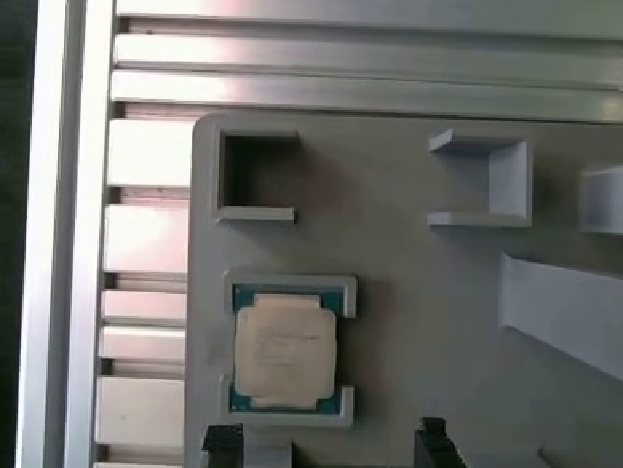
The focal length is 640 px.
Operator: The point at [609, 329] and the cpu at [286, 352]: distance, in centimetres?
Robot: Roughly 12.9 centimetres.
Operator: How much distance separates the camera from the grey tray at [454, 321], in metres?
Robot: Looks like 0.291 metres.
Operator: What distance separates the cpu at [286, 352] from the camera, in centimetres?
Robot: Approximately 27.4 centimetres.
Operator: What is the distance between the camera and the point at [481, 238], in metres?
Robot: I'd estimate 0.290 metres.
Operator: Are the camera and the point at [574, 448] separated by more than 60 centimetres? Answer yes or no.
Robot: no
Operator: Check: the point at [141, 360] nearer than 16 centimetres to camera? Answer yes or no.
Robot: no
